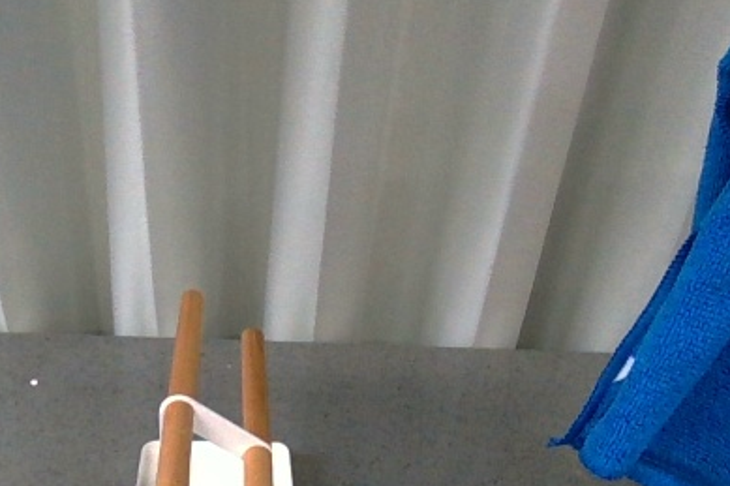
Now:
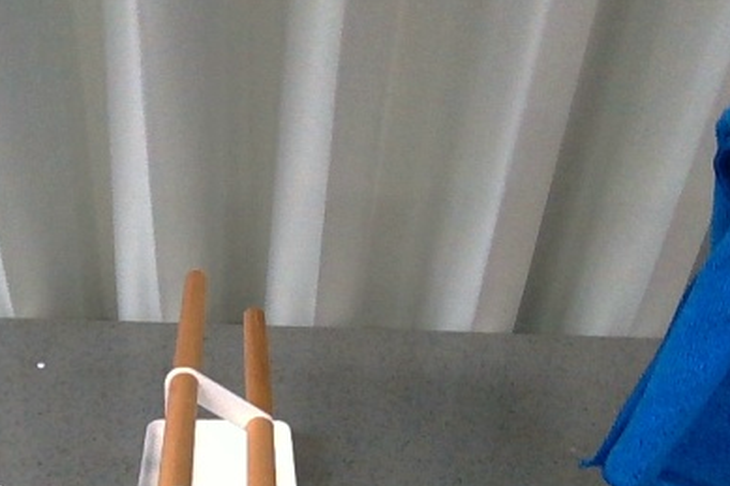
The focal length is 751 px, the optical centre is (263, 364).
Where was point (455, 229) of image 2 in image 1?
[457, 244]
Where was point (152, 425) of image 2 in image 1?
[148, 446]
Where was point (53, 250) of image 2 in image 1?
[47, 264]
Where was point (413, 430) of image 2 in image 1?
[415, 451]
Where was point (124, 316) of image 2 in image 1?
[120, 330]
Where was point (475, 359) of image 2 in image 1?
[478, 376]
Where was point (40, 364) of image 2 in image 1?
[33, 381]
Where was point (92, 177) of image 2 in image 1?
[87, 189]
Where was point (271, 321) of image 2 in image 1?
[269, 337]
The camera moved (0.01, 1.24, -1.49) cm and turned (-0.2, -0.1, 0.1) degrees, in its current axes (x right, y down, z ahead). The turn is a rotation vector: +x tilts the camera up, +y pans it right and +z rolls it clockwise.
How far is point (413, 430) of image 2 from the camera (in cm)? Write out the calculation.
Same point in image 1: (415, 451)
Lens distortion: small
Without the rotation = (415, 451) rotated by (0.2, 0.1, -0.1) degrees = (416, 448)
Disparity in y = 448 - 430 = 18 px
Pixels from centre = 448 - 364 = 84 px
Depth = (focal length * move down - pixels from centre * move ahead) / disparity = (751 * 1.24 - 84 * (-1.49)) / 18 = (931.24 - (-125.16)) / 18 = 1056.4 / 18 = 58.7 cm
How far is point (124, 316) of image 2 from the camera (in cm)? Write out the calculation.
Same point in image 1: (120, 330)
Lens distortion: small
Without the rotation = (120, 330) rotated by (0.2, 0.1, -0.1) degrees = (121, 328)
Disparity in y = 328 - 316 = 12 px
Pixels from centre = 328 - 364 = -36 px
Depth = (focal length * move down - pixels from centre * move ahead) / disparity = (751 * 1.24 - (-36) * (-1.49)) / 12 = (931.24 - 53.64) / 12 = 877.6 / 12 = 73.1 cm
